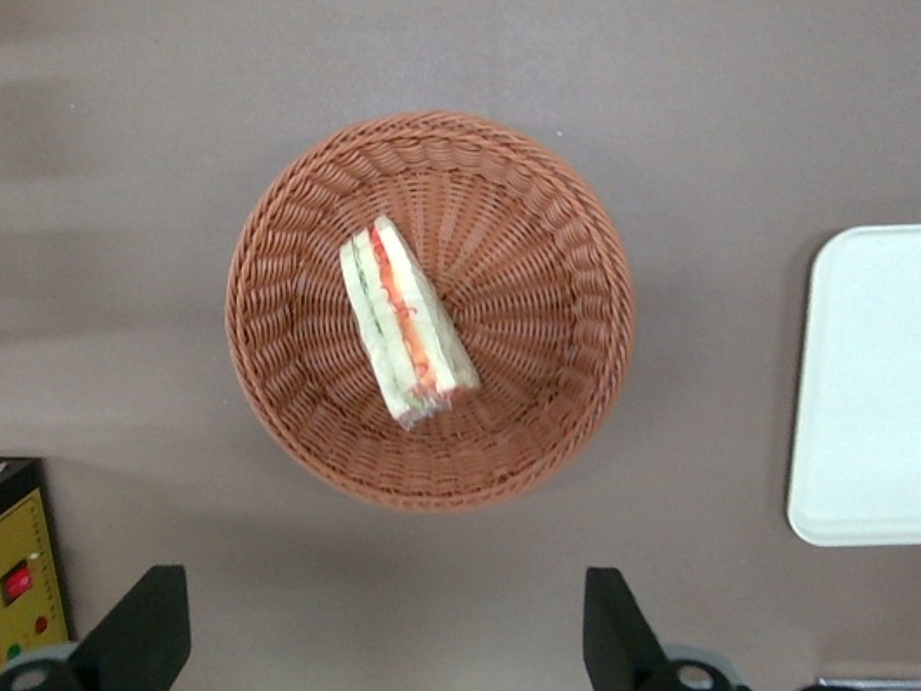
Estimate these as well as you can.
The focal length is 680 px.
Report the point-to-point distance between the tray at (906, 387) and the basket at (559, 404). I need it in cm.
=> 27.9cm
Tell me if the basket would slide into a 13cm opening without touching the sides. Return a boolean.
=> false
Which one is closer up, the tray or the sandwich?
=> the sandwich
